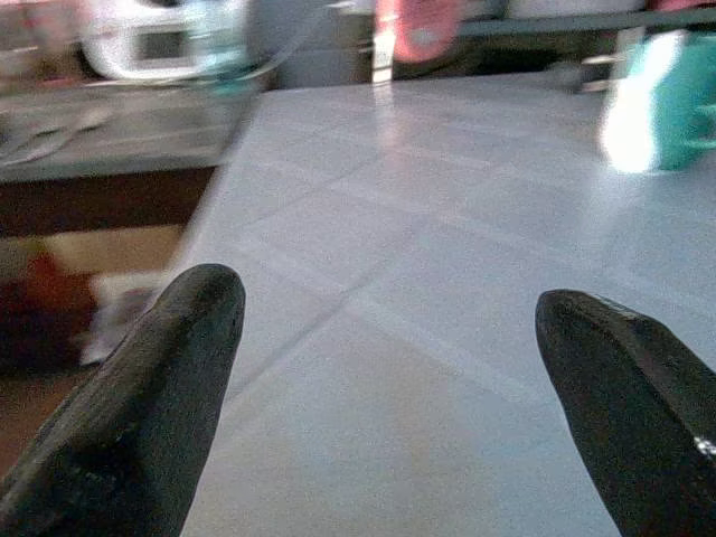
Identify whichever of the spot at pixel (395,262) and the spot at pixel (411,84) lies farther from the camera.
The spot at pixel (411,84)
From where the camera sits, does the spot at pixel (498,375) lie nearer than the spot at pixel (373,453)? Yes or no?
No
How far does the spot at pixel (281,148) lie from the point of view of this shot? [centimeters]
46.0 centimeters
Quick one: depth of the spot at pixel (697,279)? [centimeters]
22.9 centimeters
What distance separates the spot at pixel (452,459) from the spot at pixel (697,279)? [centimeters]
17.5 centimeters
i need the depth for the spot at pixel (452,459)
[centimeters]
14.3 centimeters
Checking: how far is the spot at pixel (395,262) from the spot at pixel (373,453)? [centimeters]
12.4 centimeters
